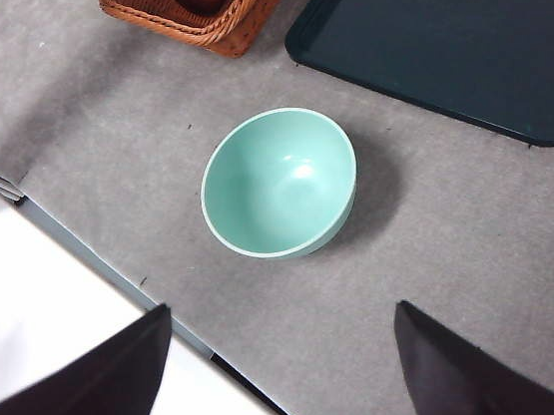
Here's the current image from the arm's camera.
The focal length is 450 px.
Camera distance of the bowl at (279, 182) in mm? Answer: 387
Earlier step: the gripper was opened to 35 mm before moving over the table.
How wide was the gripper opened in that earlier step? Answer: 35 mm
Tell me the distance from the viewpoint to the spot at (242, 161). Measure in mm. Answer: 379
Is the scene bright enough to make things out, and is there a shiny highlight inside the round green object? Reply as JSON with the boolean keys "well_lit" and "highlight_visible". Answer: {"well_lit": true, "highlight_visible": true}
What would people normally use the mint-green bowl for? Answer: Holding or serving food
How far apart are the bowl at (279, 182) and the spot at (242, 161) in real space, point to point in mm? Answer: 37
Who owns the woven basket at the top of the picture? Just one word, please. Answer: Unknown
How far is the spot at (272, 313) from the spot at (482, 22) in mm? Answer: 293
